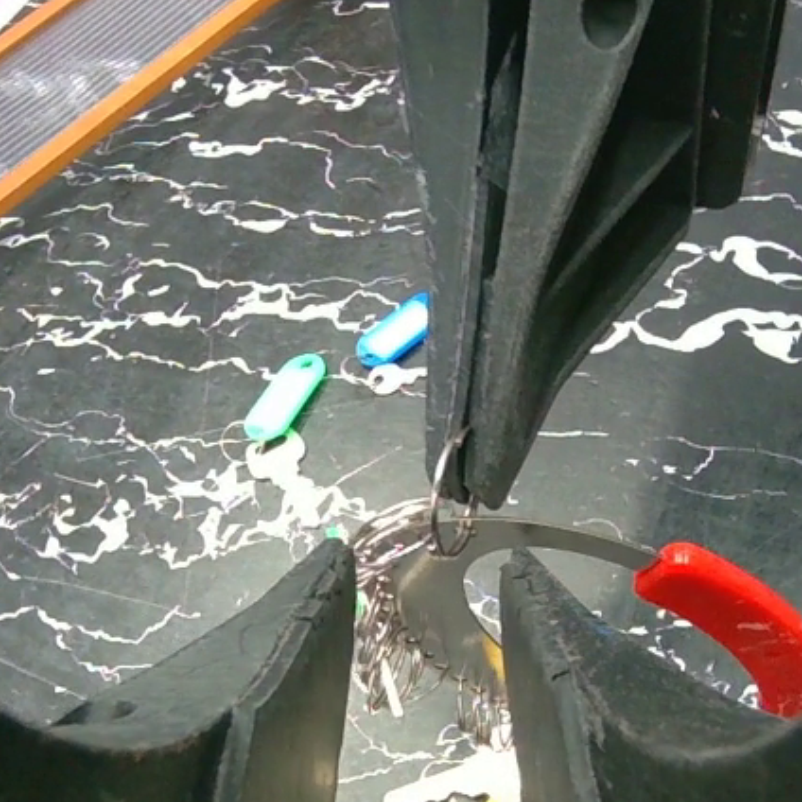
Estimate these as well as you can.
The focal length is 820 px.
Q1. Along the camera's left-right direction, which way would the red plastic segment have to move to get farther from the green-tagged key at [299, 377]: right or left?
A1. right

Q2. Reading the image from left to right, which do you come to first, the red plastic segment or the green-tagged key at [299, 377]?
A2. the green-tagged key

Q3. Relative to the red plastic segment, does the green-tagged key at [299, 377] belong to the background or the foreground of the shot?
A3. the background

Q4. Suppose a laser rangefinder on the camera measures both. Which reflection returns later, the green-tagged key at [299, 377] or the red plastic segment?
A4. the green-tagged key

